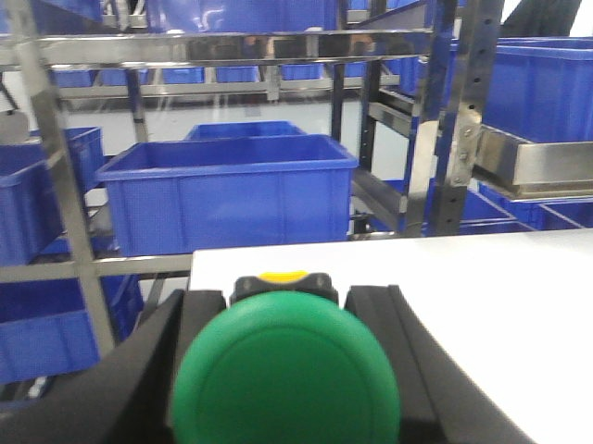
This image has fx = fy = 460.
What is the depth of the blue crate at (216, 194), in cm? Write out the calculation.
Actual size: about 43.9 cm
Opposite edges: (110, 200), (349, 188)
Size in pixels = sqrt((349 - 110)^2 + (200 - 188)^2) = 239 px
Depth = focal length * actual size / size in pixels = 460 * 43.9 / 239 = 84.5 cm
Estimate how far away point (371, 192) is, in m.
1.228
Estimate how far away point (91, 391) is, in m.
0.074
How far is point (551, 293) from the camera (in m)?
0.680
